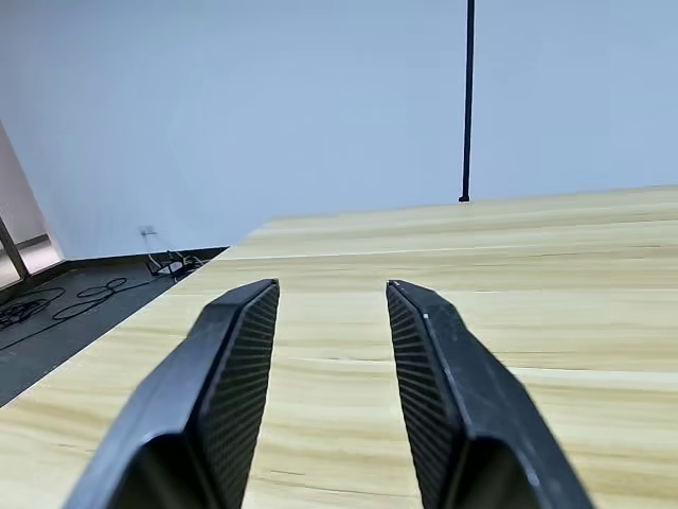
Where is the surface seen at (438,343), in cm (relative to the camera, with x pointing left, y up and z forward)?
(-1.9, -1.4, 6.4)

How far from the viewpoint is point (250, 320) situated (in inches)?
2.89

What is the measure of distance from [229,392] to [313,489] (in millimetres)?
167

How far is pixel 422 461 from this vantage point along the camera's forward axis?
0.219 feet

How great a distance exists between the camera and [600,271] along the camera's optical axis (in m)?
0.378

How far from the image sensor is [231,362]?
63mm

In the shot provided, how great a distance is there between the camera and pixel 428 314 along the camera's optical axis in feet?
0.233

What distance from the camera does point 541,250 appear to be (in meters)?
0.453

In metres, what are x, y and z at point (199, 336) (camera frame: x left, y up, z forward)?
(0.029, -0.013, 0.066)

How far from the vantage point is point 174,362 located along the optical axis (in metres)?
0.061

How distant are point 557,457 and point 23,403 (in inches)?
16.70

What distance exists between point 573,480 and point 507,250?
0.477 m

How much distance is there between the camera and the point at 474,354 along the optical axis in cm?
6.2

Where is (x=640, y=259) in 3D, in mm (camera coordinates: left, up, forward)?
(-363, 15, 390)

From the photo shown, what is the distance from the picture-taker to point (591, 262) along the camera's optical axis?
403 mm
